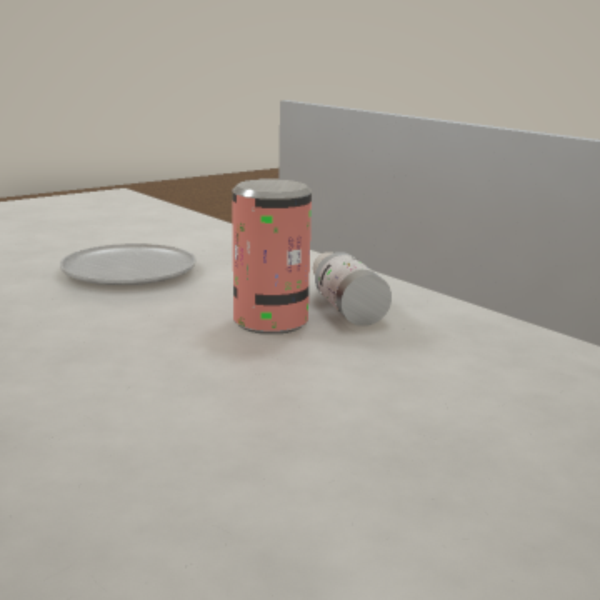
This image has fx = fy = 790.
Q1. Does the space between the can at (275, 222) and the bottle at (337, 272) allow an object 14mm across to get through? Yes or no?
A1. yes

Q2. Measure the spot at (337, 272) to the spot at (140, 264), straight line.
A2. about 251mm

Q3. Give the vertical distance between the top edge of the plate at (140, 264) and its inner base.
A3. about 9mm

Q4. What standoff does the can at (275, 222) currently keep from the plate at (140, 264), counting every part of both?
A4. about 109mm

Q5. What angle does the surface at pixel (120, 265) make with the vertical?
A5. about 90 degrees

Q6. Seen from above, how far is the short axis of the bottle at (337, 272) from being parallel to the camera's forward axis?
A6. about 73 degrees

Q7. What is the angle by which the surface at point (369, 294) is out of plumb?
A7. about 0 degrees

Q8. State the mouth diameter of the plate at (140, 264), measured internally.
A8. about 134mm

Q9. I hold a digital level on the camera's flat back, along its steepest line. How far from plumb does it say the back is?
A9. about 19 degrees

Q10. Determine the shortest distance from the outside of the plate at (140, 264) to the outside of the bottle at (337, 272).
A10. about 130mm

